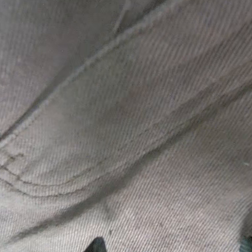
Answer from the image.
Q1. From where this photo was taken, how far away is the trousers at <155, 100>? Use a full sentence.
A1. In camera coordinates, the trousers at <155, 100> has a depth of 89 millimeters.

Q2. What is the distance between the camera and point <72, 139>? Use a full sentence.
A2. From where the picture was taken, point <72, 139> is about 110 millimeters away.

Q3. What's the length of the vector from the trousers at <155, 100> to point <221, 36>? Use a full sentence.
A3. The trousers at <155, 100> and point <221, 36> sit about 33 millimeters from each other.

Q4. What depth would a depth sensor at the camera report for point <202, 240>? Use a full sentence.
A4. The estimated depth of point <202, 240> from the camera is 107 millimeters.

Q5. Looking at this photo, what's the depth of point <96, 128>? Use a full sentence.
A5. Looking through the camera, point <96, 128> is about 103 millimeters away.

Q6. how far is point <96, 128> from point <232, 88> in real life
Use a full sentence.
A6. From point <232, 88> to point <96, 128> it is 60 millimeters.

